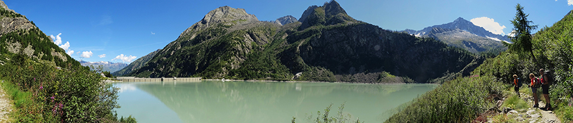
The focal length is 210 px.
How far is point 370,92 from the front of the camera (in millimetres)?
70062

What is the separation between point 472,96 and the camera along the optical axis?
14.4 meters

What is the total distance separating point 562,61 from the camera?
34.5 feet

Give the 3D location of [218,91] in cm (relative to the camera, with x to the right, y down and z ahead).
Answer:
(-1895, 845, 5947)

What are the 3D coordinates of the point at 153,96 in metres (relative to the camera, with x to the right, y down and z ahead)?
(-28.57, 7.57, 45.59)

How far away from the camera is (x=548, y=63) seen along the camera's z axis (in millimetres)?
14305

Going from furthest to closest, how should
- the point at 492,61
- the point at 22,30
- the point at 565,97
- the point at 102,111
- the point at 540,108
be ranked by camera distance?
the point at 22,30
the point at 492,61
the point at 102,111
the point at 540,108
the point at 565,97

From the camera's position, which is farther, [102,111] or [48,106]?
[102,111]

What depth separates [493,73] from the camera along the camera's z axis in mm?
25422

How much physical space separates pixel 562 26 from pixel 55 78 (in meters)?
34.2

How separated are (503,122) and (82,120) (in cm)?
2007

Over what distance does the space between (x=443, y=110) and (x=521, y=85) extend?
903 cm

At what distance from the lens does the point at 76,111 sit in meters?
9.99

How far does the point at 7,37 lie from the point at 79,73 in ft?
336

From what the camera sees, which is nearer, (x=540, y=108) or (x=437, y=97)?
(x=540, y=108)

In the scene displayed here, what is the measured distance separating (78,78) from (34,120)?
3.47 meters

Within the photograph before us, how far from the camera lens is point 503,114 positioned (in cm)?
1092

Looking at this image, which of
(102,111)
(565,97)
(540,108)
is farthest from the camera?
(102,111)

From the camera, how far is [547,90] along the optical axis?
10055mm

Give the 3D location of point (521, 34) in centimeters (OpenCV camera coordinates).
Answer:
(1758, -202, 1591)

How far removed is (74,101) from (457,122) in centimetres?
2142

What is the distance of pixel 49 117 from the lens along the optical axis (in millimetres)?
8547

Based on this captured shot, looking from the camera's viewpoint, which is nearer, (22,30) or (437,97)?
(437,97)
